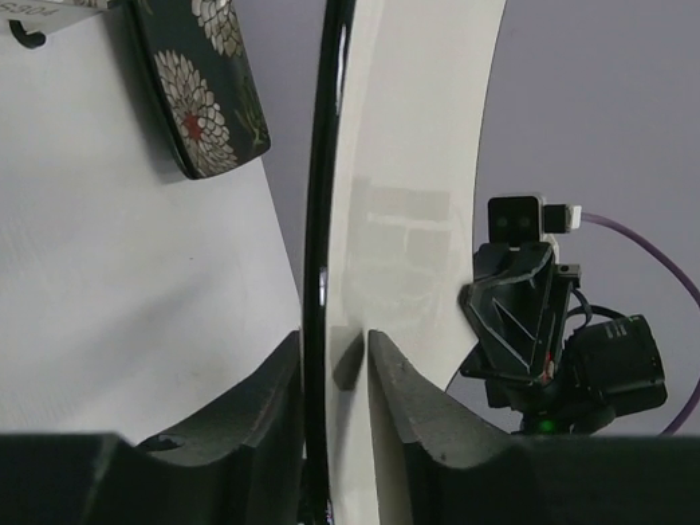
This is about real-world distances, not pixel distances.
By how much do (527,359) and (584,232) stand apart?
1.400ft

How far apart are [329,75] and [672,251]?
2.322ft

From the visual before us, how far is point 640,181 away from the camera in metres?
0.661

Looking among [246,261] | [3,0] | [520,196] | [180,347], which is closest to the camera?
[3,0]

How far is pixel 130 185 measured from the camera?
44.6cm

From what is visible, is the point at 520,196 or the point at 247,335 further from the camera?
the point at 247,335

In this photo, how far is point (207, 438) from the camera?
73 mm

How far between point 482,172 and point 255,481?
2.233 feet

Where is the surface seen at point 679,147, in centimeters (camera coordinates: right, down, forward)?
(39.7, -13.9, 63.9)

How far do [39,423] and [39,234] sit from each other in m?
0.124

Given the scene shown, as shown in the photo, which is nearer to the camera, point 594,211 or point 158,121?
point 158,121

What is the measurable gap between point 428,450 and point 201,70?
1.843 feet

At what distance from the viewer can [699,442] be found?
3.4 centimetres

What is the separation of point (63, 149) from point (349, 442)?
0.349 meters

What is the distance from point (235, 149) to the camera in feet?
1.943

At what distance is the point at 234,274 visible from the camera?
1.938 ft

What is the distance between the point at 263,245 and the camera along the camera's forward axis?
2.231ft

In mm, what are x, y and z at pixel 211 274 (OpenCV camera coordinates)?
(-145, 13, 546)

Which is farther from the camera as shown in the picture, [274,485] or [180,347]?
[180,347]

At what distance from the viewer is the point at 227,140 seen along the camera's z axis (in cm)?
58.2

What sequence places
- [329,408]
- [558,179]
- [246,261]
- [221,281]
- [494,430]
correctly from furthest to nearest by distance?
1. [558,179]
2. [246,261]
3. [221,281]
4. [329,408]
5. [494,430]

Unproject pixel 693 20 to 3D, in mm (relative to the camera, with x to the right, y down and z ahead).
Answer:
(386, -270, 600)

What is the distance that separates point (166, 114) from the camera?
0.466 meters
